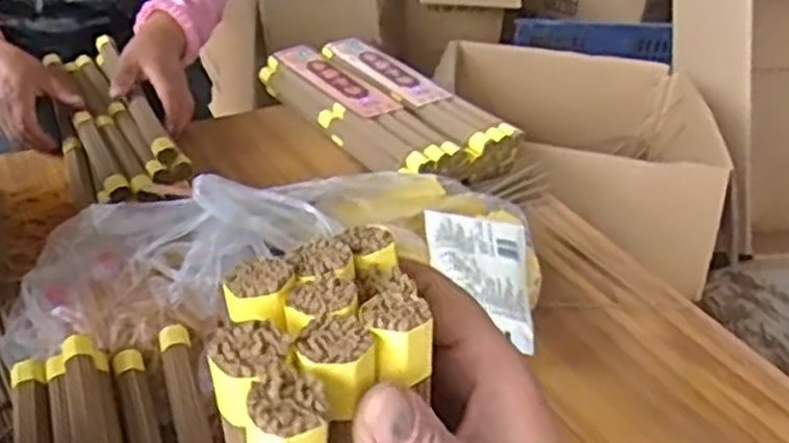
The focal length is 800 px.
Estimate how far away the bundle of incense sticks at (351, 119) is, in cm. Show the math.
Endpoints: (279, 51), (458, 177)
Actual span ≈ 26.3 cm
Apparent span = √((458 - 279)² + (177 - 51)²) = 219 px
Depth = focal length × actual span / apparent span = 800 × 26.3 / 219 = 96.1 cm
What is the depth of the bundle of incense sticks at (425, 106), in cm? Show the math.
Endpoints: (321, 51), (515, 162)
Actual span ≈ 27.6 cm
Apparent span = √((515 - 321)² + (162 - 51)²) = 224 px
Depth = focal length × actual span / apparent span = 800 × 27.6 / 224 = 98.6 cm
